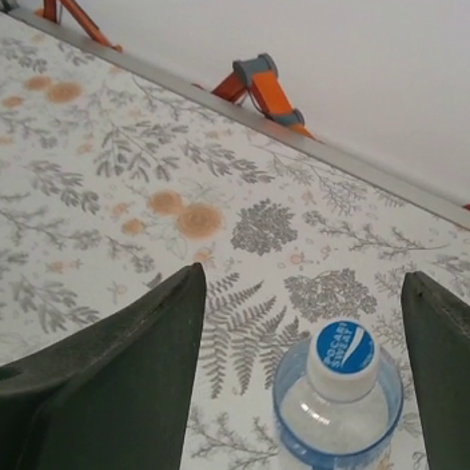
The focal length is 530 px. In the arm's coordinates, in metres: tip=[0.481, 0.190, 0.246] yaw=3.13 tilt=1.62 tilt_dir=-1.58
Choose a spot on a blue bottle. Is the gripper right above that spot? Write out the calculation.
Blue bottle: pixel (338, 421)
Where the gripper would land: (302, 442)
Offset right in the image ≈ 0.016 m
Offset up in the image ≈ 0.005 m
Image right, in the arm's axes = (cos(yaw), sin(yaw)) = (cos(3.13), sin(3.13)) = (-1.000, 0.012)
Image up, in the arm's axes = (-sin(yaw), cos(yaw)) = (-0.012, -1.000)
Move = offset right · image right + offset up · image up = 0.016 · (-1.000, 0.012) + 0.005 · (-0.012, -1.000) = (-0.016, -0.005) m
Target = tip + move = (0.481, 0.190) + (-0.016, -0.005) = (0.465, 0.185) m
Length of the move = √((-0.016)² + (-0.005)²) = 0.017 m
Lined up (within 0.02 m)? 0.017 < 0.02, so yes
